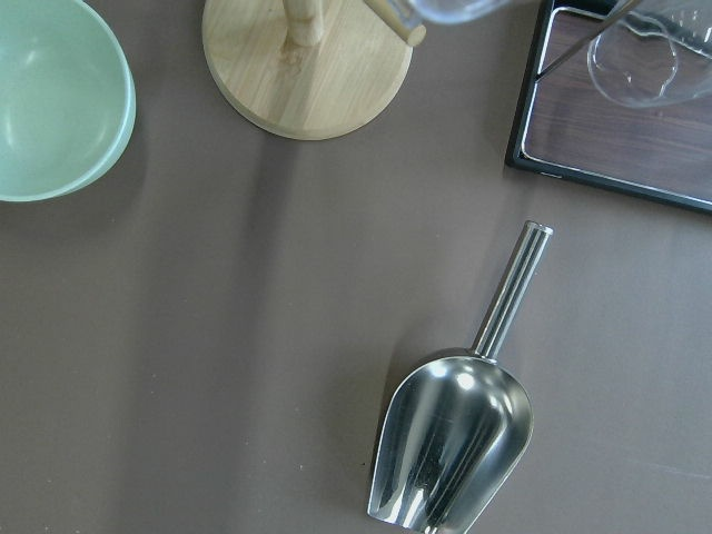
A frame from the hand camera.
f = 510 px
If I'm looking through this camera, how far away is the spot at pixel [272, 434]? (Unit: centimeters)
37.6 cm.
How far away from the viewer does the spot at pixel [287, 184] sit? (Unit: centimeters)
37.5 cm.
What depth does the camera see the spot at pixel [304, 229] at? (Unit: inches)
14.8 in.
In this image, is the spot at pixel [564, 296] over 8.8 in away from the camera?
Yes.
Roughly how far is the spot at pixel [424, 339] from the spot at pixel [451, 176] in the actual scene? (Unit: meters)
0.123 m.
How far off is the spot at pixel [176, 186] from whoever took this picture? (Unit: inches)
14.6 in.
